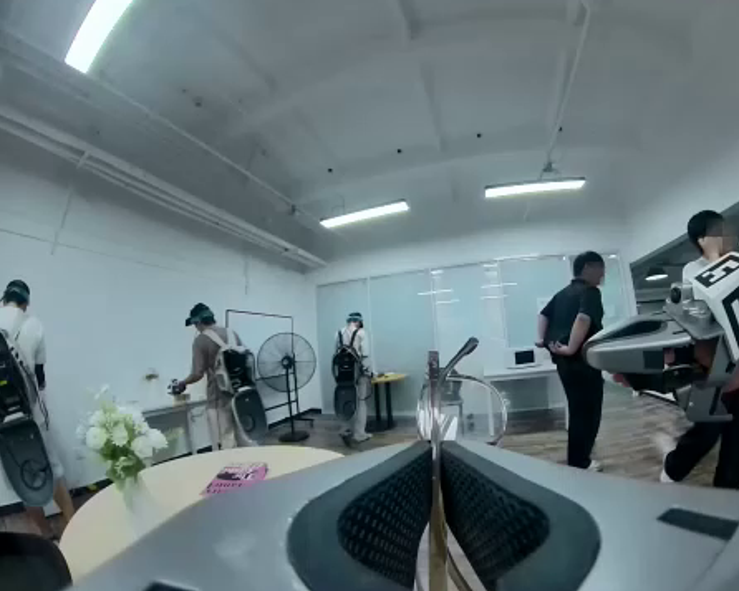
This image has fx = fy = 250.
What distance separates the spot at pixel (486,159) from the camera?
Options: 639 centimetres | 135 centimetres | 1390 centimetres | 294 centimetres
Answer:
294 centimetres
Tell me how much more distant the spot at pixel (421,305) is than the spot at pixel (632,326).
Options: 373 centimetres | 564 centimetres
Answer:
373 centimetres
Estimate depth: the spot at pixel (310,393).
Options: 434 centimetres | 201 centimetres
Answer:
434 centimetres
For this image, determine the depth of the spot at pixel (464,207).
Options: 1569 centimetres | 624 centimetres | 990 centimetres | 394 centimetres
Answer:
394 centimetres
Based on this photo, what's the distance between the spot at pixel (421,305) and the spot at pixel (484,323)?
Options: 649 centimetres | 351 centimetres | 190 centimetres | 103 centimetres
Answer:
103 centimetres
